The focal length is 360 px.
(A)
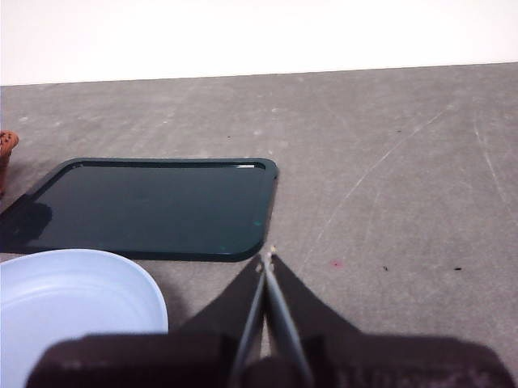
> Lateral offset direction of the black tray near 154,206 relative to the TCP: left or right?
left
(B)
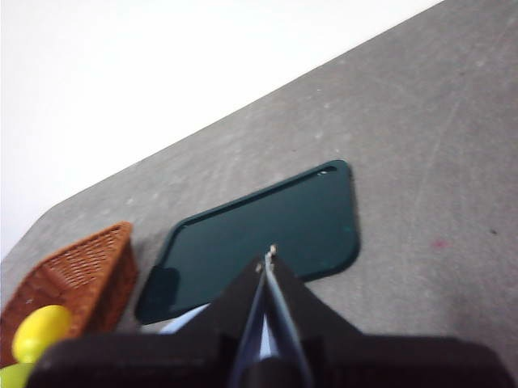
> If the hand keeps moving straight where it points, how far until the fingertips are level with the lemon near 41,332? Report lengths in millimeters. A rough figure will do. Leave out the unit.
198
